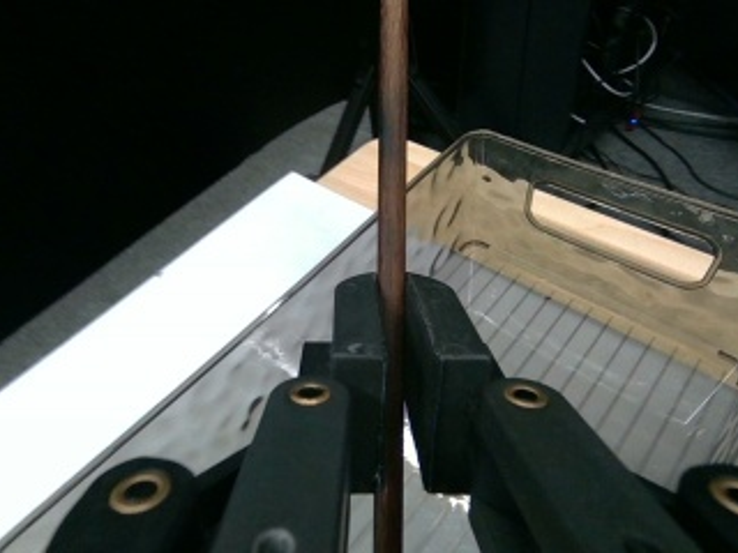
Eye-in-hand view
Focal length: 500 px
(1) Out of the spot at pixel x=132, y=319 and the spot at pixel x=697, y=339, which is closer in? Answer in a sentence.
Solution: The spot at pixel x=697, y=339 is closer.
(2) Compare the depth of the spot at pixel x=289, y=187 and the thin brown chopstick at x=390, y=139; which is closer to the camera? Answer in a sentence.
Solution: The thin brown chopstick at x=390, y=139 is closer to the camera.
(3) Of the spot at pixel x=556, y=369 and the spot at pixel x=273, y=427, which lies nearer to the camera? Tell me briefly.
Solution: Going with the spot at pixel x=273, y=427.
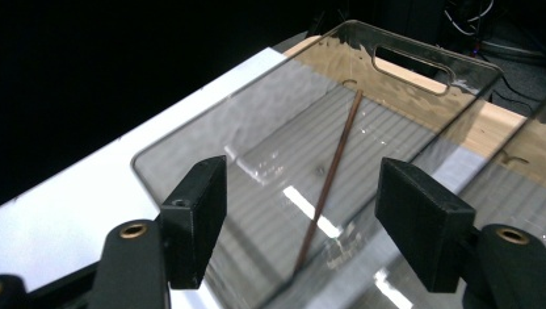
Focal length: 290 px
(4) Out of the chopstick at x=331, y=174 and the spot at pixel x=475, y=30, which is closer in? Answer in a sentence.
Solution: The chopstick at x=331, y=174 is closer.
(5) Compare the depth of the spot at pixel x=436, y=28 and the spot at pixel x=457, y=67; which is closer to the camera? Answer in a sentence.
Solution: The spot at pixel x=457, y=67 is closer to the camera.
(6) Of the spot at pixel x=368, y=97 and the spot at pixel x=406, y=151, which lies nearer to the camera? Tell me briefly.
Solution: Going with the spot at pixel x=406, y=151.
